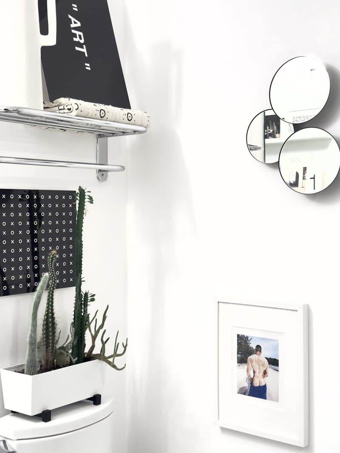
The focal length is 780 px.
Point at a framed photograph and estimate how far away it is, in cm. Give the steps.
Pixel: (263, 369)
Opposite edges: (255, 304), (273, 439)
Apparent size = √((273 − 255)² + (439 − 304)²) = 136 px
Physical size ≈ 40.3 cm
Distance from the camera = focal length × physical size / apparent size = 780 × 40.3 / 136 = 231.1 cm
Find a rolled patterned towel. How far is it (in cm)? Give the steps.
Pixel: (97, 112)
Opposite edges: (43, 103), (150, 120)
Apparent size = √((150 − 43)² + (120 − 103)²) = 108 px
Physical size ≈ 31.2 cm
Distance from the camera = focal length × physical size / apparent size = 780 × 31.2 / 108 = 225.3 cm
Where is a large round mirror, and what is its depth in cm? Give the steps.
Pixel: (299, 89)
Opposite edges: (284, 120), (315, 58)
Apparent size = √((315 − 284)² + (120 − 58)²) = 69 px
Physical size ≈ 19.8 cm
Distance from the camera = focal length × physical size / apparent size = 780 × 19.8 / 69 = 223.8 cm
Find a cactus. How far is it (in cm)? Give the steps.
Pixel: (79, 295)
Opposite edges: (79, 363), (82, 187)
Apparent size = √((82 − 79)² + (363 − 187)²) = 176 px
Physical size ≈ 51.0 cm
Distance from the camera = focal length × physical size / apparent size = 780 × 51.0 / 176 = 226.0 cm
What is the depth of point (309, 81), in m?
2.203
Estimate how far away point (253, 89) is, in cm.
236.4
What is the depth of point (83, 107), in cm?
220.9
